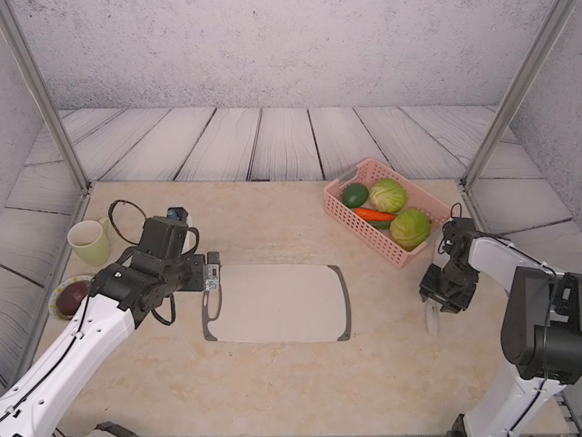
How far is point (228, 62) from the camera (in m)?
0.985
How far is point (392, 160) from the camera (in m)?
1.224
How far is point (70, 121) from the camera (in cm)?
110.8
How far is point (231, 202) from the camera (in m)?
1.199
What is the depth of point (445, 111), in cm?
108.9
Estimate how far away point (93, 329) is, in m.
0.488
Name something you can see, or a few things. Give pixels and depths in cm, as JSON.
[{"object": "dark green avocado", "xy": [354, 195], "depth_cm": 115.0}, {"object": "orange carrot", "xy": [370, 215], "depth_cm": 111.6}]
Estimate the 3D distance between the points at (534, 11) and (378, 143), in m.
0.448
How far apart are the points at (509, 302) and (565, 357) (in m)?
0.084
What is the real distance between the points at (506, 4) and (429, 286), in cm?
63.4
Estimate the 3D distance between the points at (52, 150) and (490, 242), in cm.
106.9
